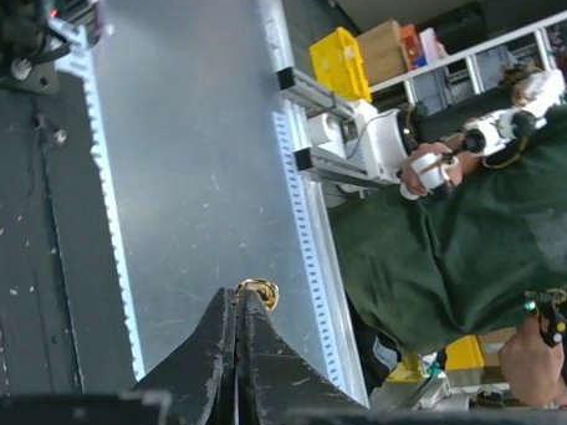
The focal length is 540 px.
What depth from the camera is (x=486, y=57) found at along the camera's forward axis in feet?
10.40

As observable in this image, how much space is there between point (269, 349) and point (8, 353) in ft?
0.90

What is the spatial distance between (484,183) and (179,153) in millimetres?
584

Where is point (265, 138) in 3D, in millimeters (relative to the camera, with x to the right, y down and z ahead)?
(-26, -97, 718)

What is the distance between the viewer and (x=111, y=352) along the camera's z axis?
377 mm

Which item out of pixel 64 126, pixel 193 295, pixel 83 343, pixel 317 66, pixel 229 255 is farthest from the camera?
pixel 317 66

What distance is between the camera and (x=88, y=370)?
35.4 cm

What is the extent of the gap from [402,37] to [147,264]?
317.2cm

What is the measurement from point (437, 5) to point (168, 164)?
3555 millimetres

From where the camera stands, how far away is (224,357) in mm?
94

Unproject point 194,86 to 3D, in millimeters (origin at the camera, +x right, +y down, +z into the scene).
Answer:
(-99, -138, 589)

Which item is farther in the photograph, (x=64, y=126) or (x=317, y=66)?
(x=317, y=66)

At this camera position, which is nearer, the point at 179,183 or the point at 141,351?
the point at 141,351

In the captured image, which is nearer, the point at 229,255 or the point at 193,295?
the point at 193,295

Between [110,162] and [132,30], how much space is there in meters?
0.16

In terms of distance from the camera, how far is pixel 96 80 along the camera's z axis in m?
0.45

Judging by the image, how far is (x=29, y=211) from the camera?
0.35 meters

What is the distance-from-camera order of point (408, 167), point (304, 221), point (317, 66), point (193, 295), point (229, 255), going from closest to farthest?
point (193, 295)
point (229, 255)
point (304, 221)
point (408, 167)
point (317, 66)

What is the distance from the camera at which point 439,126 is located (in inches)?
37.59

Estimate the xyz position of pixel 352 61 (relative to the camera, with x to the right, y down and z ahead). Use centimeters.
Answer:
(37.3, -83.9, 306.9)

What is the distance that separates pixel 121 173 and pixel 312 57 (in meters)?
2.80

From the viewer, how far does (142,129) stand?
485 millimetres

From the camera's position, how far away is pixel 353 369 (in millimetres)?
772
